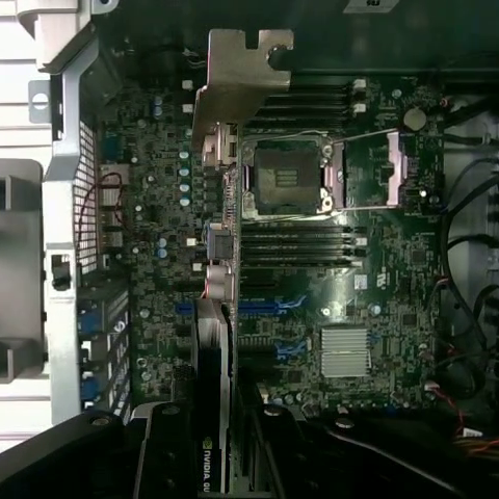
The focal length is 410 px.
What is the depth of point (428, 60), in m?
0.337
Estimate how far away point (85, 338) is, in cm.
26.2
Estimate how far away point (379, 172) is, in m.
0.366
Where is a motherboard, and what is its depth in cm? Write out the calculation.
Location: (338, 276)
Opposite edges: (124, 249), (437, 241)
Apparent size = √((437 - 124)² + (249 - 241)²) = 313 px
Physical size ≈ 28.5 cm
Distance from the camera = focal length × physical size / apparent size = 410 × 28.5 / 313 = 37.3 cm
